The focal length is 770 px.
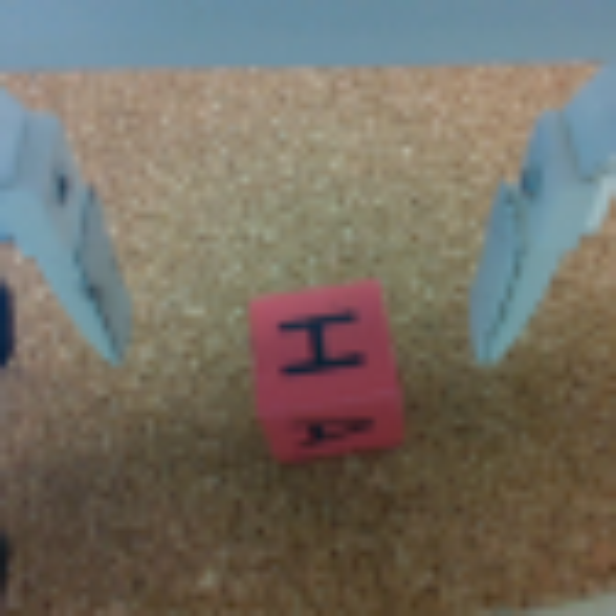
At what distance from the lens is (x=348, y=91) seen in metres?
0.274

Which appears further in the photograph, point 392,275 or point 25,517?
point 392,275

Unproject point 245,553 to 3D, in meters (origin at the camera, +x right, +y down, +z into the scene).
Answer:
(-0.017, 0.062, 0.194)

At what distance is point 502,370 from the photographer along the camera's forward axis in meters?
0.212

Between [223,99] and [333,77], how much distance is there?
0.040 meters

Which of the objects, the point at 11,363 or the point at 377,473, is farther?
the point at 11,363

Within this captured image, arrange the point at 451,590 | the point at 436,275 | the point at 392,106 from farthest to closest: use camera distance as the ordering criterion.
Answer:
the point at 392,106 > the point at 436,275 > the point at 451,590

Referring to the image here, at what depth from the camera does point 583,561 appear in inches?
7.29

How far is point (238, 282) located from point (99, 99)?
101 mm

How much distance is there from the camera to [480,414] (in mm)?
206

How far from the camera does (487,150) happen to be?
25.3cm

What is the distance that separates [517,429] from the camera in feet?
0.666

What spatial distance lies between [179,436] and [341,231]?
0.265 ft

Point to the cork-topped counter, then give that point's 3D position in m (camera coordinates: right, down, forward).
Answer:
[223,113], at (-0.033, -0.070, 0.275)

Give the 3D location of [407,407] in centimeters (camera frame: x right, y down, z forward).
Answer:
(2.5, 2.7, 21.0)

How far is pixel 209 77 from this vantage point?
28.5 centimetres

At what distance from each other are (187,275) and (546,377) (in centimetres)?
11.1

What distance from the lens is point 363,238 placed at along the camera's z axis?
0.788 feet
